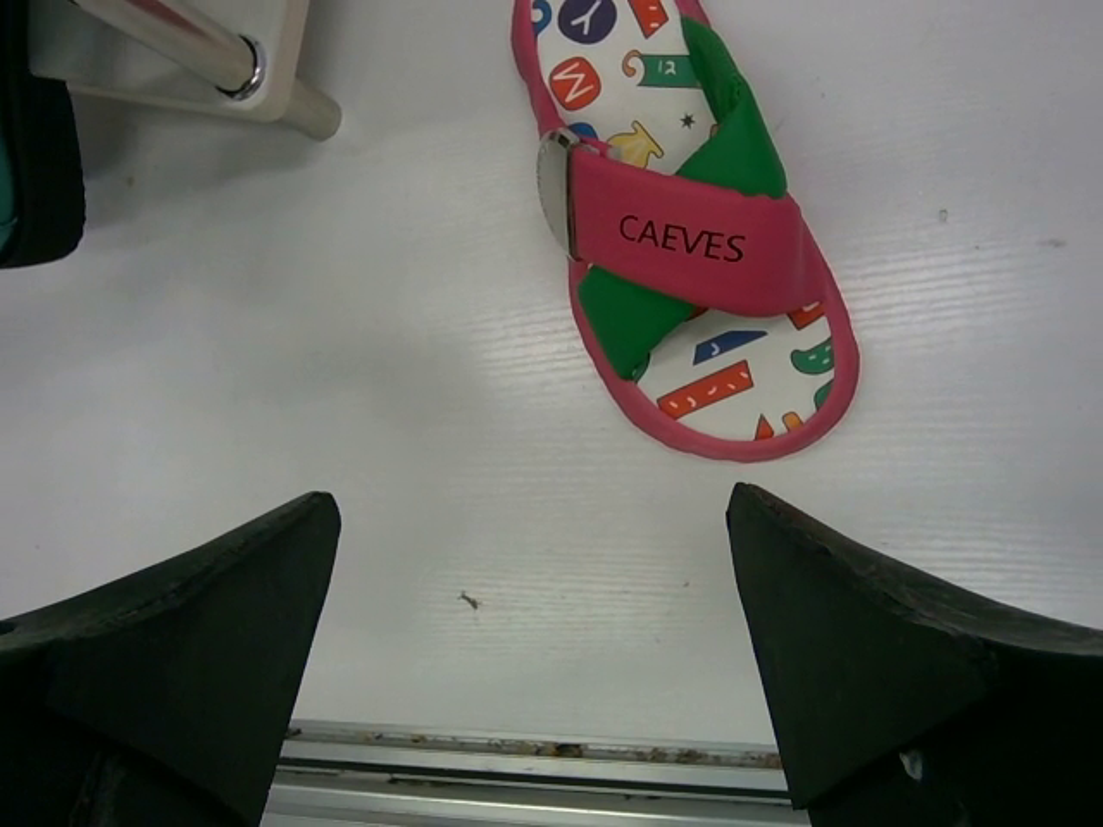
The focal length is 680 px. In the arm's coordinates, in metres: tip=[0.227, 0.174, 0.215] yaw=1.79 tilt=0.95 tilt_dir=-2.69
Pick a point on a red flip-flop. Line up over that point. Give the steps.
Red flip-flop: pixel (690, 224)
Spot straight below the gripper: (665, 470)
Gap right in the image ~ 0.025 m
Gap up in the image ~ 0.089 m
Image right, in the arm's axes = (cos(yaw), sin(yaw)) = (cos(1.79), sin(1.79)) = (-0.217, 0.976)
Image up, in the arm's axes = (-sin(yaw), cos(yaw)) = (-0.976, -0.217)
Move = gap right * image right + gap up * image up = 0.025 * (-0.217, 0.976) + 0.089 * (-0.976, -0.217) = (-0.092, 0.005) m
Target = tip + move = (0.227, 0.174) + (-0.092, 0.005) = (0.135, 0.179) m
Distance to move = sqrt((-0.092)**2 + 0.005**2) = 0.092 m
Already lined up (within 0.02 m)? 0.092 >= 0.02, so no
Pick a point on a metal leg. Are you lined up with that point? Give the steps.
Metal leg: pixel (259, 69)
Spot straight below the gripper: (665, 470)
Gap right in the image ~ -0.171 m
Gap up in the image ~ 0.189 m
Image right, in the arm's axes = (cos(yaw), sin(yaw)) = (cos(1.79), sin(1.79)) = (-0.217, 0.976)
Image up, in the arm's axes = (-sin(yaw), cos(yaw)) = (-0.976, -0.217)
Move = gap right * image right + gap up * image up = -0.171 * (-0.217, 0.976) + 0.189 * (-0.976, -0.217) = (-0.147, -0.208) m
Target = tip + move = (0.227, 0.174) + (-0.147, -0.208) = (0.080, -0.034) m
Distance to move = sqrt((-0.147)**2 + (-0.208)**2) = 0.255 m
Lined up (within 0.02 m)? 0.255 >= 0.02, so no
